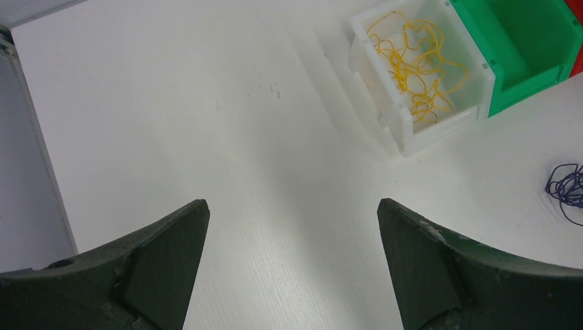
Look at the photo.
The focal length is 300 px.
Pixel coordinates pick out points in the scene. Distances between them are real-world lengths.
the spot at pixel [82, 146] to the spot at pixel [485, 166] straight line - 56.7 cm
true distance the spot at pixel [62, 85] to the spot at pixel [39, 56] - 6.1 cm
straight-line distance the spot at pixel [3, 150] to the spot at pixel [292, 16] - 44.3 cm
the spot at pixel [548, 150] depth (from camera) - 40.6 cm
the spot at pixel [3, 150] z-depth - 40.0 cm
depth reading for the spot at pixel [39, 56] - 44.2 cm
viewer distance to the spot at pixel [485, 166] - 40.5 cm
